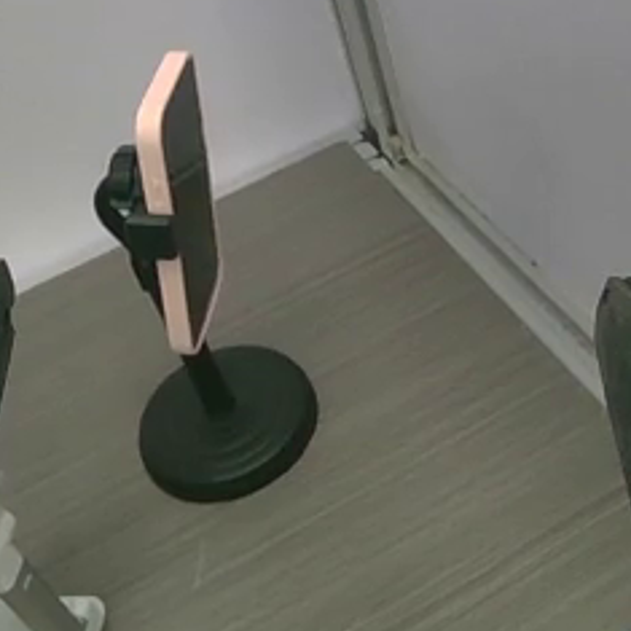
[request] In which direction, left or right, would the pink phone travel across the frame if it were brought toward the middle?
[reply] right
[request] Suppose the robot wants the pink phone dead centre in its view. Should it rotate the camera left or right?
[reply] left
